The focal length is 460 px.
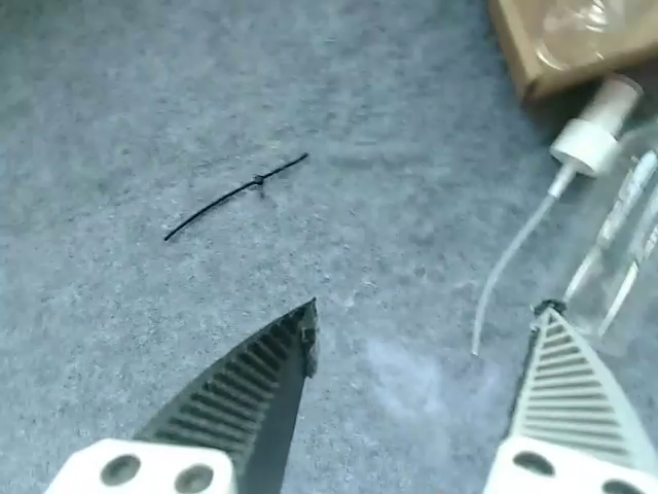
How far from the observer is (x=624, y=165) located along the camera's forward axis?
0.222 metres

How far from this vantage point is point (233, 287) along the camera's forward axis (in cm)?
28.5

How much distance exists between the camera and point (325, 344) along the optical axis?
27.1 cm

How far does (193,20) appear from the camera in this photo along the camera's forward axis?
27.6cm

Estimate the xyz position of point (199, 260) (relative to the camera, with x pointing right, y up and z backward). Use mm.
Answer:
(-80, -9, -290)

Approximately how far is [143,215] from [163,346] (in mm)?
86

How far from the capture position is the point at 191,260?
29.2cm

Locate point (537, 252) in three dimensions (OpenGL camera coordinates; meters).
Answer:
(0.106, -0.003, -0.236)

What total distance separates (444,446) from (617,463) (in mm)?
199

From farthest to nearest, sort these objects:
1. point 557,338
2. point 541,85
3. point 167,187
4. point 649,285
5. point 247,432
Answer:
point 167,187 > point 649,285 > point 541,85 > point 557,338 > point 247,432

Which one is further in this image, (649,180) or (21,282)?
(21,282)

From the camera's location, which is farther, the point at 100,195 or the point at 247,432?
the point at 100,195

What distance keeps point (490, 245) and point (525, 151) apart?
50 mm

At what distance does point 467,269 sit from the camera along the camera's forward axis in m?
0.246

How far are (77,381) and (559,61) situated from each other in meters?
0.354

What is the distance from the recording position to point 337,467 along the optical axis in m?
0.275

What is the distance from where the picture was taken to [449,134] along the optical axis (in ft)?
0.795
